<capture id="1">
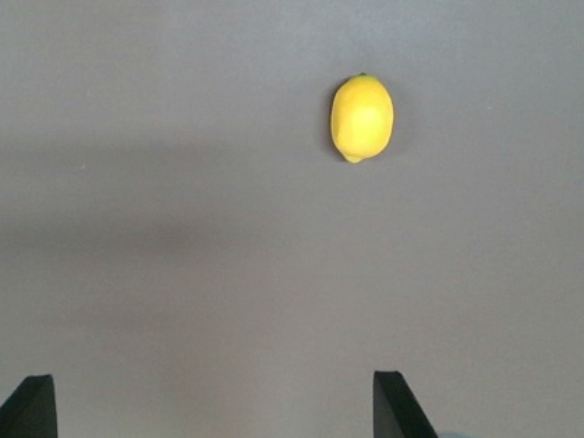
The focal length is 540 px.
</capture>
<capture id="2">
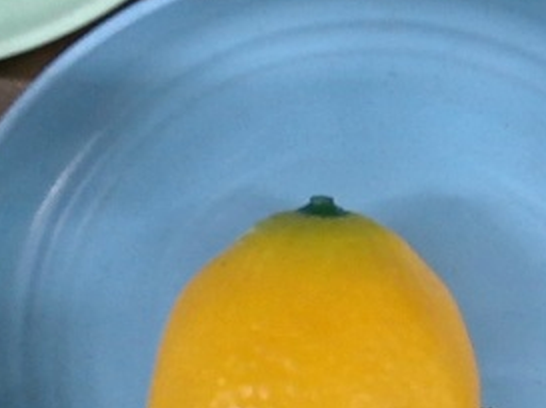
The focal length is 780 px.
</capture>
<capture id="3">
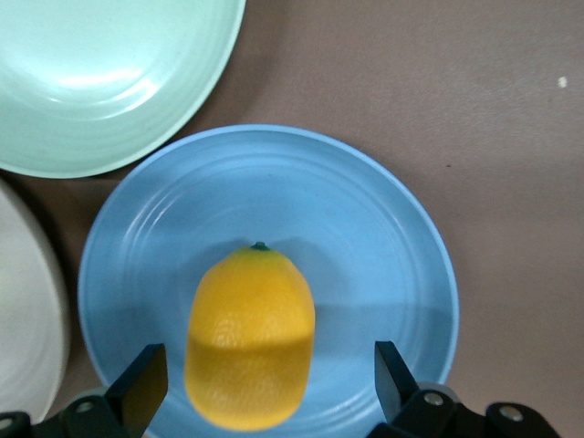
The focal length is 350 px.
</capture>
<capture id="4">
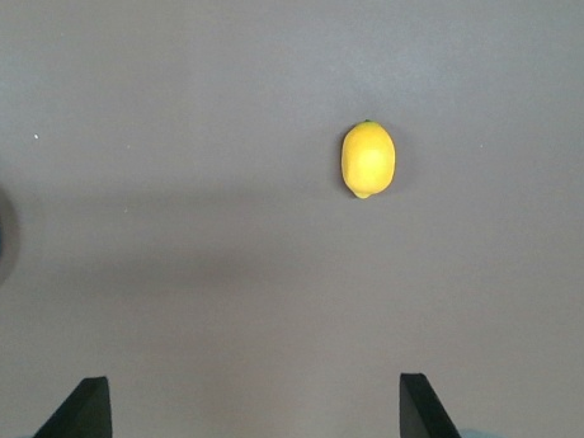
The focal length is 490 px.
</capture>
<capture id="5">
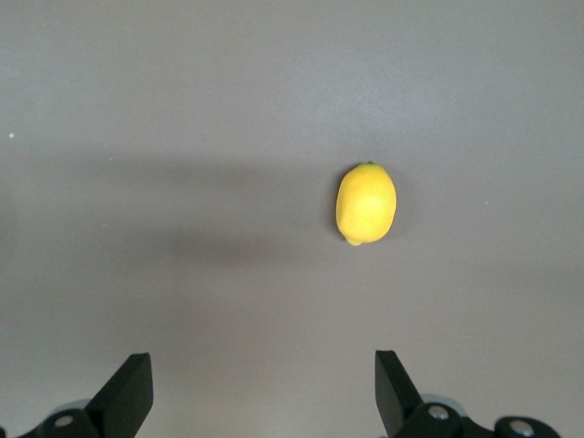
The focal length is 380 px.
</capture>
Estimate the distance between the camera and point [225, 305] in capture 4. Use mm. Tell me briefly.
652 millimeters.
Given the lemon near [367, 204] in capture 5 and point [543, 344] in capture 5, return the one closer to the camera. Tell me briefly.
The lemon near [367, 204] in capture 5.
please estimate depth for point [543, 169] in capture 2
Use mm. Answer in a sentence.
It's about 153 millimeters away.
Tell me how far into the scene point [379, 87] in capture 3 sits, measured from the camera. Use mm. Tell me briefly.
177 millimeters, roughly.
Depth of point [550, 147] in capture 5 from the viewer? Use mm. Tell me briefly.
Depth: 419 millimeters.
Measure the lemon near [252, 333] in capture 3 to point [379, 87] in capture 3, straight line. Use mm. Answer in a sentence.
My estimate is 132 millimeters.
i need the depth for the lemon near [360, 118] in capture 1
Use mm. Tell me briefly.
529 millimeters from the camera.
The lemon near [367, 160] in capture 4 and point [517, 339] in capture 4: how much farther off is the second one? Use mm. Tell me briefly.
By about 112 millimeters.
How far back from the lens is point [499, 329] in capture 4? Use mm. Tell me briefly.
About 655 millimeters from the camera.
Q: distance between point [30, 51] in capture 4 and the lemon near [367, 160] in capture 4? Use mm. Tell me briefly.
~427 millimeters
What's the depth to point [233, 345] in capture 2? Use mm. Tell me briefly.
Depth: 124 millimeters.
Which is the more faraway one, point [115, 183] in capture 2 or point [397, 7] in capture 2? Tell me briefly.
Point [115, 183] in capture 2, I'd say.
